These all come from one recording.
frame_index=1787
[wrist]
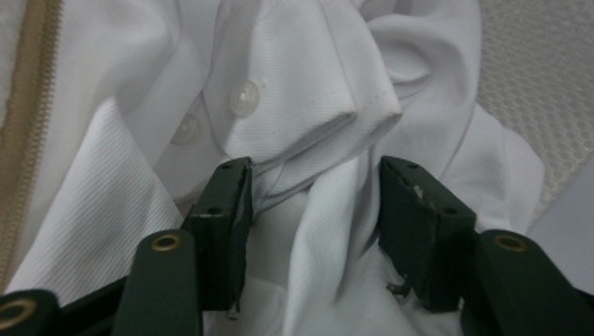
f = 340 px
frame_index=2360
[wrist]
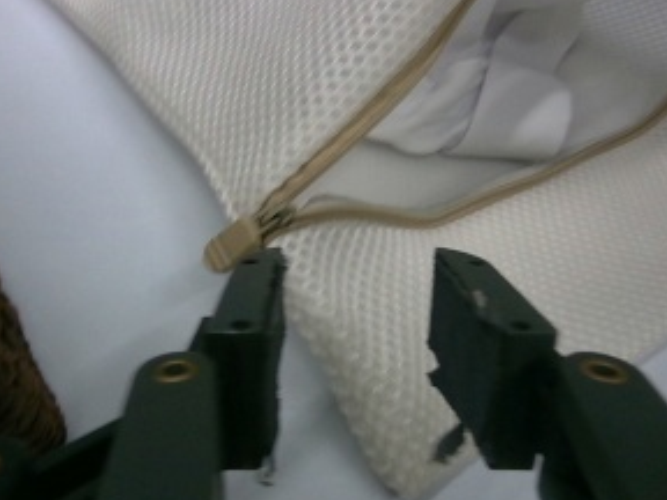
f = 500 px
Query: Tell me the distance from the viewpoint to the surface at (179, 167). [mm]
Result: 193mm
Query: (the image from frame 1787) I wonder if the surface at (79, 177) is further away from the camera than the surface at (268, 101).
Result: No
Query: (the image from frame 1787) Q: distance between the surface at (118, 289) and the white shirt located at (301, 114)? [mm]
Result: 56mm
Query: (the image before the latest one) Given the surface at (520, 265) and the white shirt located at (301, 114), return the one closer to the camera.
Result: The surface at (520, 265)
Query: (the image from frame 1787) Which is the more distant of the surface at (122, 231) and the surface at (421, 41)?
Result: The surface at (421, 41)
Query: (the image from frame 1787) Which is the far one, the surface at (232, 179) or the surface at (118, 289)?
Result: The surface at (232, 179)
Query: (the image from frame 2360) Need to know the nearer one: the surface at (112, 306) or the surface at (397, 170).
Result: The surface at (112, 306)
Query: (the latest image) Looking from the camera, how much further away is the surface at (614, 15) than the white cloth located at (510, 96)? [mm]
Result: 64mm
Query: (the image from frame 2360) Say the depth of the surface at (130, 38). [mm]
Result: 199mm
